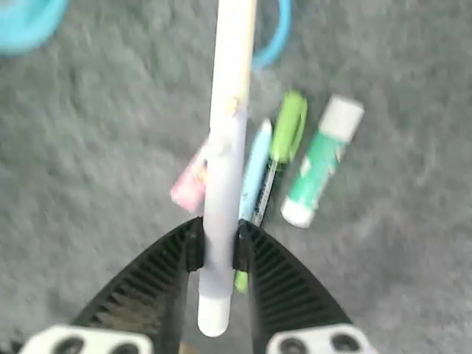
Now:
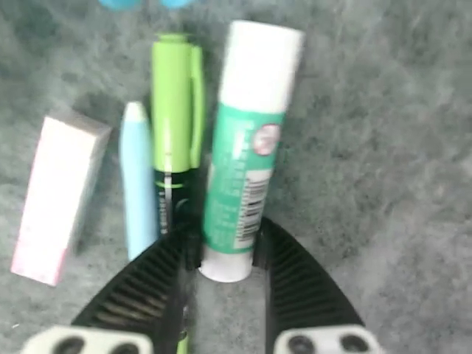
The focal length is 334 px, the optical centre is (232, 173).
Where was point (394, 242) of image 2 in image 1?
[376, 211]
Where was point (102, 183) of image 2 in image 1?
hidden
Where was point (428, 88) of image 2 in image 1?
[405, 129]
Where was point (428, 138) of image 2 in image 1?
[402, 154]
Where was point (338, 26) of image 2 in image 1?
[367, 90]
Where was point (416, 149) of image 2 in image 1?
[395, 159]
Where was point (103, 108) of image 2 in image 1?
hidden
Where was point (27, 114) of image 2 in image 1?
[196, 105]
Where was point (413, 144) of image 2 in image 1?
[394, 157]
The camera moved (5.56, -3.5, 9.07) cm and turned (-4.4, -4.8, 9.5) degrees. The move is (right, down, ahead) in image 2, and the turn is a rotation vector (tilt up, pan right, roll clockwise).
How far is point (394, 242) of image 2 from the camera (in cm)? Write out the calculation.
Same point in image 1: (376, 211)
Lens distortion: small
With the camera's turn undone = (376, 211) rotated by (4.4, 4.8, -9.5) degrees = (412, 159)
Shift in y = 159 − 242 = -83 px
Pixels from centre = 159 − 173 = -14 px
Depth = (focal length × move down − pixels from centre × move ahead) / shift = (334 × (-3.5) − (-14) × 9.07) / (-83) = (-1169 − (-126.98)) / (-83) = -1042.02 / (-83) = 12.6 cm
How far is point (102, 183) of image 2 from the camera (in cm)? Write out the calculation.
Same point in image 1: hidden, so can't triangulate
Depth ≈ 12.2 cm
